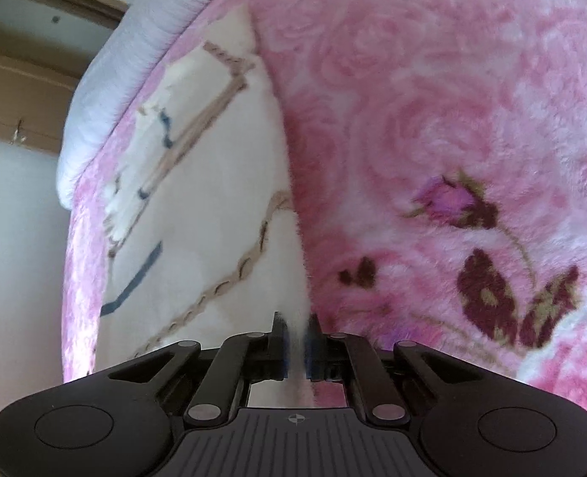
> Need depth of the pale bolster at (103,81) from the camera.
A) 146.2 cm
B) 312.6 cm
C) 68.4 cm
C) 68.4 cm
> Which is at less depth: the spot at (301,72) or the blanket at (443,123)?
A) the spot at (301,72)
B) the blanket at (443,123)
B) the blanket at (443,123)
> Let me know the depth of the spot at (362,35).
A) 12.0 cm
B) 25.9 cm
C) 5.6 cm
B) 25.9 cm
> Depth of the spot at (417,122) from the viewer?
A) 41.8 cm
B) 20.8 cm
B) 20.8 cm
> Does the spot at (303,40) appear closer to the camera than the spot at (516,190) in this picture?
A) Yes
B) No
B) No
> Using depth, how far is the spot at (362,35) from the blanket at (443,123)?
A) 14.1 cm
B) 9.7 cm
A) 14.1 cm
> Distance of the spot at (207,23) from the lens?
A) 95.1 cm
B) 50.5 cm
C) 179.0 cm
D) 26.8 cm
B) 50.5 cm
